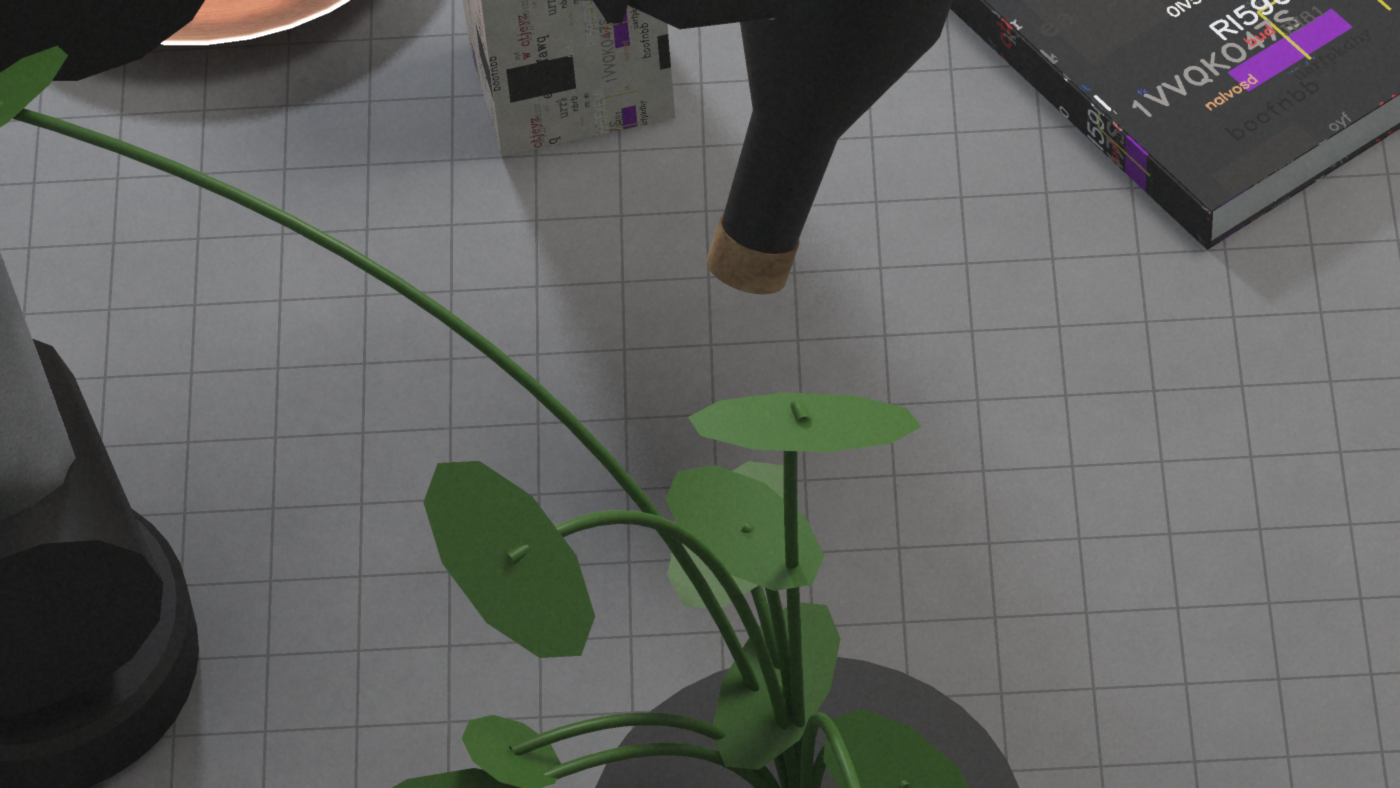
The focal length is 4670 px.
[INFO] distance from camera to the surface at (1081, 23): 1.87 metres
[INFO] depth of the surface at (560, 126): 1.87 metres
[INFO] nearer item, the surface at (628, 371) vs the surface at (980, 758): the surface at (980, 758)
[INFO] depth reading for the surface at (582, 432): 1.38 metres
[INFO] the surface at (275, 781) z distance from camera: 1.70 metres
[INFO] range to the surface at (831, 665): 1.47 metres
